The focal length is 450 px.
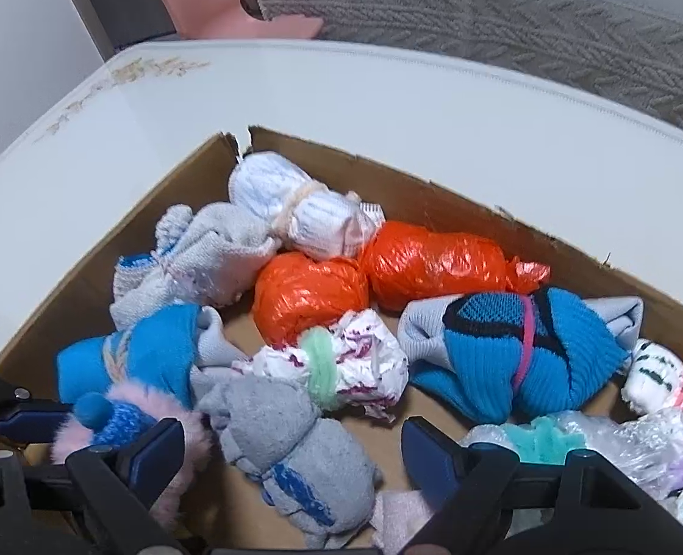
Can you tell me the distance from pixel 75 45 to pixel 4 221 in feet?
3.92

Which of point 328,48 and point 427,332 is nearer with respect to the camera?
point 427,332

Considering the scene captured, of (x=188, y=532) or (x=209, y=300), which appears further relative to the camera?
(x=209, y=300)

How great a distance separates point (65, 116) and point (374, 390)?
50.3 cm

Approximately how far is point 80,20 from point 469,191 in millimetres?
1481

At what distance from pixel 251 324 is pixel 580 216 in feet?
0.66

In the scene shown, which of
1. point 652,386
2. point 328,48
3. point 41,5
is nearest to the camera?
point 652,386

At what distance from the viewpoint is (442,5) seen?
34.71 inches

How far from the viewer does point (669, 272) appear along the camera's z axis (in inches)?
8.42

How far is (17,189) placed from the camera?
0.38 m

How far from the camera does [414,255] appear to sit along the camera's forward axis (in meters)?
0.20

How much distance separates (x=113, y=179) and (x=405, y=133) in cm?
23.7

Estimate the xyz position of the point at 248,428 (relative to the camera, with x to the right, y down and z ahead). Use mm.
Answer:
(-32, 52, 148)

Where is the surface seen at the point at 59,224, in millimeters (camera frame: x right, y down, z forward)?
(-229, -49, 320)

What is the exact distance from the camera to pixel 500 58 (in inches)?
36.10

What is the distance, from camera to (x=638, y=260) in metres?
0.22

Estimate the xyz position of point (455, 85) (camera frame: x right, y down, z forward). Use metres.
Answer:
(0.095, -0.157, 0.340)

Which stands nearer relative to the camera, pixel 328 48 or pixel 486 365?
pixel 486 365

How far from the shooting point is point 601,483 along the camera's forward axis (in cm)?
7.6

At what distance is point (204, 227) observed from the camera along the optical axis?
204 millimetres

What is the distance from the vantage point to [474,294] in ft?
0.56

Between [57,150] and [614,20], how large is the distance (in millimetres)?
1002

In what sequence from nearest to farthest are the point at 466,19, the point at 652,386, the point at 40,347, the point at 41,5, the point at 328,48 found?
the point at 652,386
the point at 40,347
the point at 328,48
the point at 466,19
the point at 41,5
